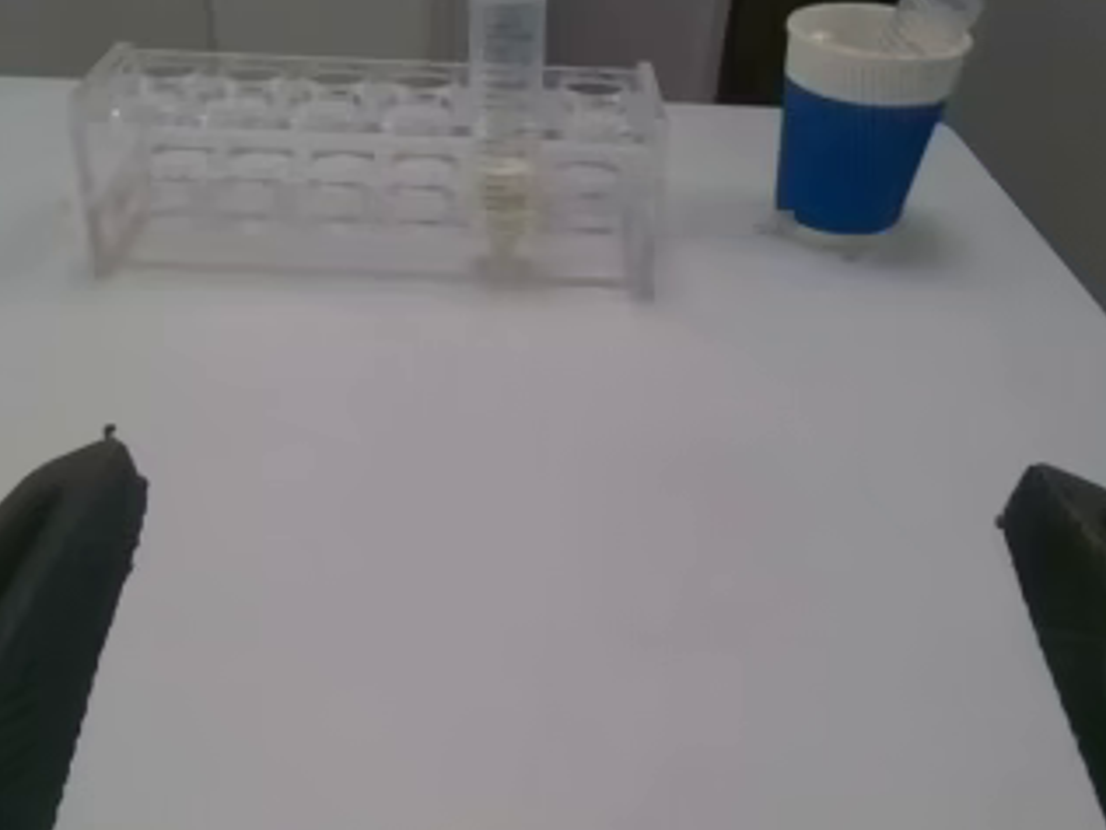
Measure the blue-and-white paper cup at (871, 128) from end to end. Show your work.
True size ≈ 9.9 cm
Edges: (864, 232), (880, 5)
Size in the image = √((880 - 864)² + (232 - 5)²) = 228 px
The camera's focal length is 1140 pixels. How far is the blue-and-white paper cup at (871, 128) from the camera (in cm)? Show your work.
Distance = focal length × true size / size in the image = 1140 × 9.9 / 228 = 49.5 cm
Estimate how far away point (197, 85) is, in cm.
48.3
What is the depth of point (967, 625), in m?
0.335
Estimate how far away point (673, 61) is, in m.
1.213
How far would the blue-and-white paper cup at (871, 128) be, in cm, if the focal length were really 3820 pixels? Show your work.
Distance = focal length × true size / size in the image = 3820 × 9.9 / 228 = 165.9 cm
